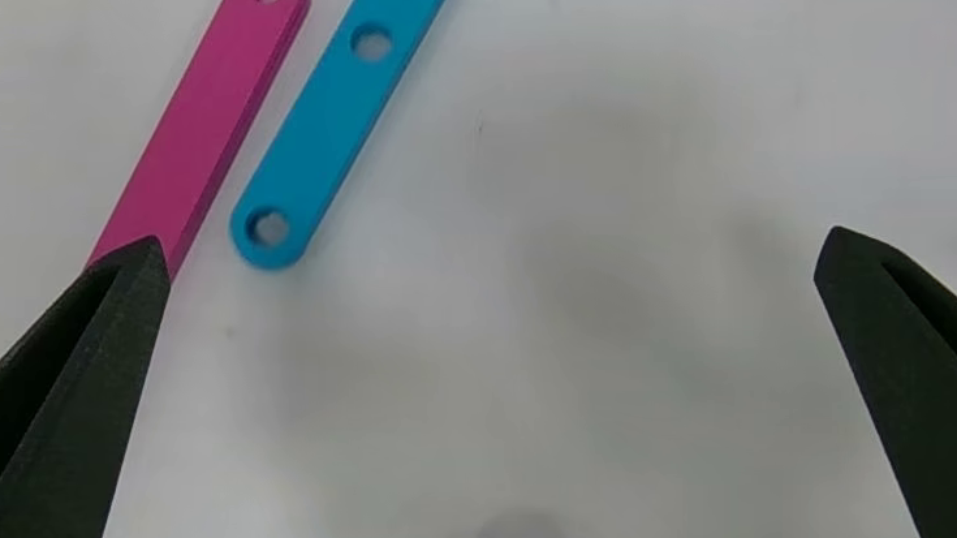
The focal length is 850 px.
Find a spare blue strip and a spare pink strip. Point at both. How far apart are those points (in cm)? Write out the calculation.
Spare blue strip: pixel (365, 51), depth ≈ 20.4 cm
Spare pink strip: pixel (212, 99), depth ≈ 20.0 cm
Difference across the image ≈ 3.8 cm
Depth difference = 20.4 - 20.0 = 0.4 cm
Distance = sqrt(difference across the image^2 + depth difference^2) = sqrt(3.8^2 + 0.4^2) = 3.8 cm
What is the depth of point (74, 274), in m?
0.20
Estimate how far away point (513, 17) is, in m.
0.21
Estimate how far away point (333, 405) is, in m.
0.19
